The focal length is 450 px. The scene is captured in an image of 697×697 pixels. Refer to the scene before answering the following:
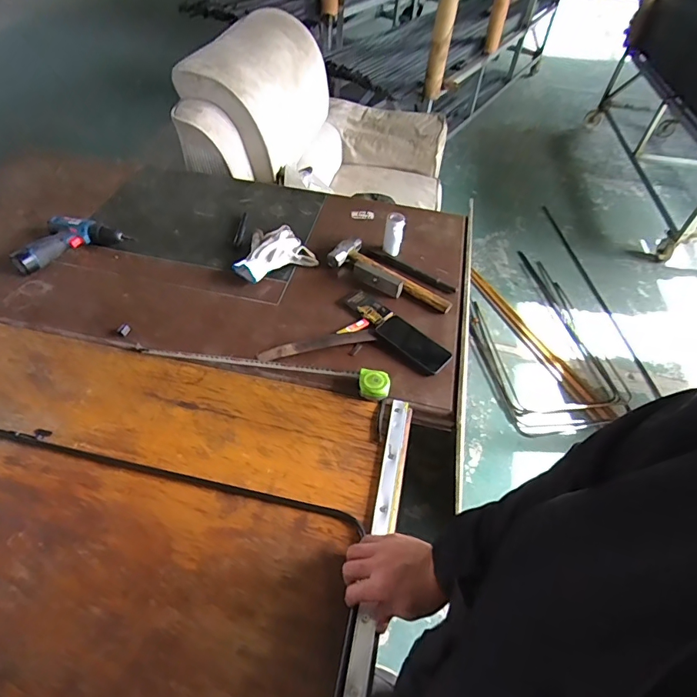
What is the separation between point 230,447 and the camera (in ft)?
2.53

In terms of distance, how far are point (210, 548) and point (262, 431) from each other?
0.663ft

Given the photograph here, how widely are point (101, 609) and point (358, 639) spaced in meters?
0.35

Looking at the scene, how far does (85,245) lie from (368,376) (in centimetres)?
76.8

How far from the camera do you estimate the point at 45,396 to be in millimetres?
816

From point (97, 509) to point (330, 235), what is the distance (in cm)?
86.2

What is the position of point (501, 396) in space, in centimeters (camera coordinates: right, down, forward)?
(60.7, 19.0, 177.4)

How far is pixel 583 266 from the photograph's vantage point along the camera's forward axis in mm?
2367

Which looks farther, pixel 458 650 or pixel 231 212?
pixel 231 212

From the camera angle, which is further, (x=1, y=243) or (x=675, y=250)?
(x=675, y=250)

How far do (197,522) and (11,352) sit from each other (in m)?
0.53

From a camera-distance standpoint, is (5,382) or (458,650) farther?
(5,382)

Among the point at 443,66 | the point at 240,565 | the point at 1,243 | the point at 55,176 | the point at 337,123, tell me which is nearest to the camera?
the point at 240,565

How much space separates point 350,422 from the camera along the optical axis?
2.655 feet

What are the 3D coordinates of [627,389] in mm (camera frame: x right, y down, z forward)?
(1149, 170, 1848)

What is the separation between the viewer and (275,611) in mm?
616

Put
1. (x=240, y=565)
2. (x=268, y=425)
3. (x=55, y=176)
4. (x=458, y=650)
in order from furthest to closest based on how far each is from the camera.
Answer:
(x=55, y=176) > (x=268, y=425) > (x=240, y=565) > (x=458, y=650)

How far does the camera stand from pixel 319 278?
108.3cm

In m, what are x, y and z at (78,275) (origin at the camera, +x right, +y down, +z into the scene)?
(-0.620, -0.168, 1.028)

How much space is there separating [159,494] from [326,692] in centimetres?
37.0

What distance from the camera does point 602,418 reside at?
1724mm

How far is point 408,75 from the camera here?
2.39 meters

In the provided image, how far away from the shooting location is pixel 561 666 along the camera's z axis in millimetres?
230
